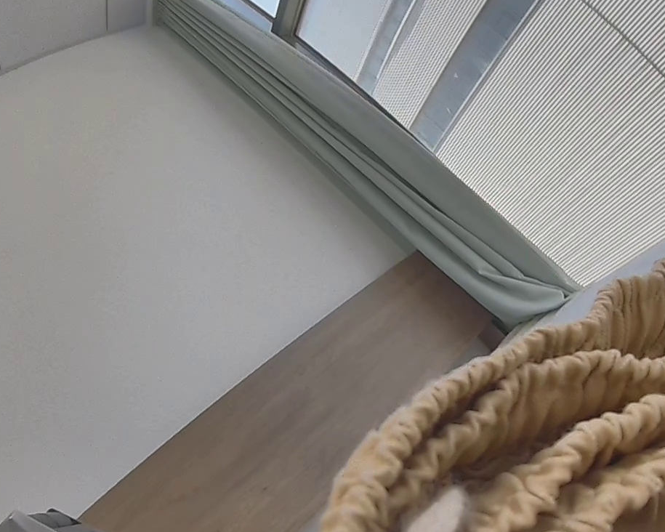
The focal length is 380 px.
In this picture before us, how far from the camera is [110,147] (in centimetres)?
143.6

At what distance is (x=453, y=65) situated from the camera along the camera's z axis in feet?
3.812

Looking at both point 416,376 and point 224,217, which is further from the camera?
point 224,217

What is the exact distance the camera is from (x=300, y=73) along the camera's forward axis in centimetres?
143.0

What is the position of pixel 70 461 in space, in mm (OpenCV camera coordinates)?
(-698, 455, 802)

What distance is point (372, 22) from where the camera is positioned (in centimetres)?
132.7

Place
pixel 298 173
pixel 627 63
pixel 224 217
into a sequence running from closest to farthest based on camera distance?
1. pixel 627 63
2. pixel 224 217
3. pixel 298 173

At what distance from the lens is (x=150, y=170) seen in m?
1.413

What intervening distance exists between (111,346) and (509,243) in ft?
4.110

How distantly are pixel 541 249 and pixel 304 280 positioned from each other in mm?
804

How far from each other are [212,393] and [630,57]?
1.442 m

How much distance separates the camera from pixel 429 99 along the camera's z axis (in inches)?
50.32

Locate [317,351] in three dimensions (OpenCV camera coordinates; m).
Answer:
(-0.049, 0.249, 1.104)

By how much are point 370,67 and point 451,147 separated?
1.524 ft

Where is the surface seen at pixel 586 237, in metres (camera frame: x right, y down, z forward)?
(0.778, -0.119, 1.020)

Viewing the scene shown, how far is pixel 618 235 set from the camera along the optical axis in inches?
37.05

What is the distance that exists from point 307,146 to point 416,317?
815mm

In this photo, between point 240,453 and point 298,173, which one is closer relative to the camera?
point 240,453

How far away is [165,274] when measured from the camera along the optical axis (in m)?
1.185

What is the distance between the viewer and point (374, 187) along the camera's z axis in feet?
4.532

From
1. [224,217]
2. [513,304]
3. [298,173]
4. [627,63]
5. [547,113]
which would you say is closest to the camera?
[627,63]

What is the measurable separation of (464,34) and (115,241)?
129.3 cm

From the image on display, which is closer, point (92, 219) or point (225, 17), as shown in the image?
point (92, 219)
